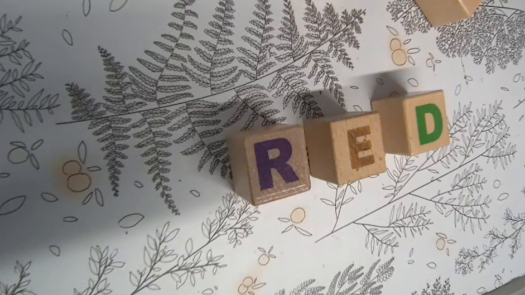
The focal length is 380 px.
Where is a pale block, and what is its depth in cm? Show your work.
Location: (267, 153)
Edges: (264, 127), (275, 200)
Size in pixels = sqrt((275 - 264)^2 + (200 - 127)^2) = 74 px
Actual size ≈ 3.1 cm
Distance = focal length * actual size / size in pixels = 380 * 3.1 / 74 = 15.9 cm
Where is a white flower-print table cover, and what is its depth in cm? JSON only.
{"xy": [6, 72], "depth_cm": 15.0}
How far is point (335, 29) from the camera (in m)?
0.213
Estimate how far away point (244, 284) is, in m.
0.193
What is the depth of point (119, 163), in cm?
16.8
